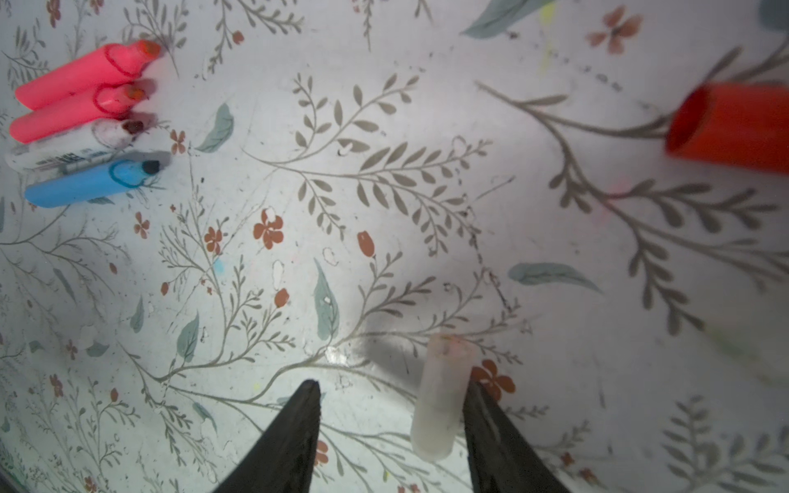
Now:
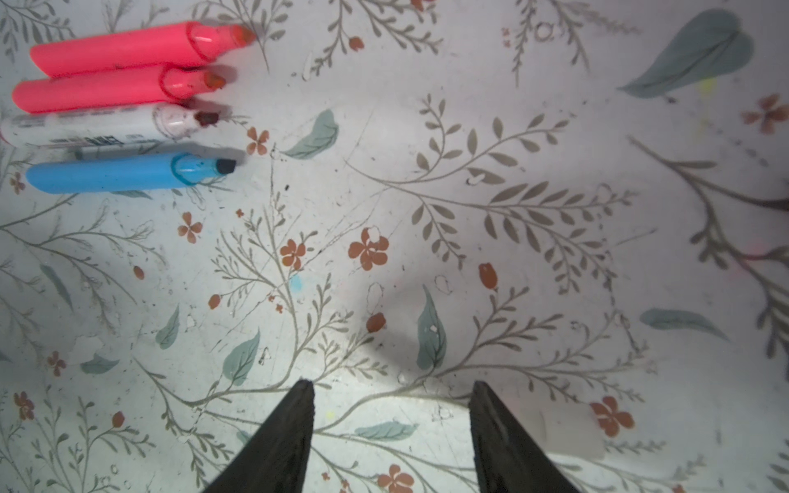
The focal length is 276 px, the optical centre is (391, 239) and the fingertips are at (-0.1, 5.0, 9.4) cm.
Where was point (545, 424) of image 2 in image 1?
[432, 392]
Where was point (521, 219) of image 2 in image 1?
[388, 184]
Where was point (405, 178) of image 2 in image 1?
[288, 157]
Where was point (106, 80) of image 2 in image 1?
[62, 106]
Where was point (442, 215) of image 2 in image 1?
[322, 189]
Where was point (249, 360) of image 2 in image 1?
[194, 339]
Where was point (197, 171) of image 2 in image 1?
[130, 174]
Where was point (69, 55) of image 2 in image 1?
[38, 90]
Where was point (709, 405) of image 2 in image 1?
[589, 364]
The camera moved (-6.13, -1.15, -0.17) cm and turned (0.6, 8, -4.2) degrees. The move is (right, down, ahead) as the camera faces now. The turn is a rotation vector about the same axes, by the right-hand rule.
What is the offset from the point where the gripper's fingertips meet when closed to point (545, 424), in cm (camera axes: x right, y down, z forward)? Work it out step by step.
Same point in image 1: (432, 392)
Lens distortion: small
Without the rotation = (432, 392) rotated by (-0.6, -8, 4.2) degrees = (382, 396)
Parallax in x = 382 − 545 = -163 px
Pixels from centre = 382 − 391 = -9 px
Depth = (focal length × move right − pixels from centre × move ahead) ÷ parallax = (276 × (-6.13) − (-9) × (-0.17)) ÷ (-163) = (-1691.88 − 1.53) ÷ (-163) = -1693.41 ÷ (-163) = 10.4 cm
Right of the camera ≈ 5.8 cm
Down from the camera ≈ 6.6 cm
From the fingertips = (right, down, depth) − fingertips = (5.8, 6.6, 10.4) − (-0.1, 5.0, 9.4) = (5.9, 1.6, 1.0) cm
Between the fingers? no
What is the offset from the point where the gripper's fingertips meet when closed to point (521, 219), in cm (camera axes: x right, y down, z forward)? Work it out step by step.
Same point in image 1: (388, 184)
Lens distortion: small
Without the rotation = (388, 184) rotated by (-0.6, -8, 4.2) degrees = (353, 185)
Parallax in x = 353 − 521 = -168 px
Pixels from centre = 353 − 391 = -38 px
Depth = (focal length × move right − pixels from centre × move ahead) ÷ parallax = (276 × (-6.13) − (-38) × (-0.17)) ÷ (-168) = (-1691.88 − 6.46) ÷ (-168) = -1698.34 ÷ (-168) = 10.1 cm
Right of the camera = (x − centre x) × depth ÷ focal length = (521 − 391) × 10.1 ÷ 276 = 4.8 cm
Down from the camera = (y − centre y) × depth ÷ focal length = (219 − 239) × 10.1 ÷ 276 = -0.7 cm
From the fingertips = (right, down, depth) − fingertips = (4.8, -0.7, 10.1) − (-0.1, 5.0, 9.4) = (4.9, -5.7, 0.7) cm
Between the fingers? no
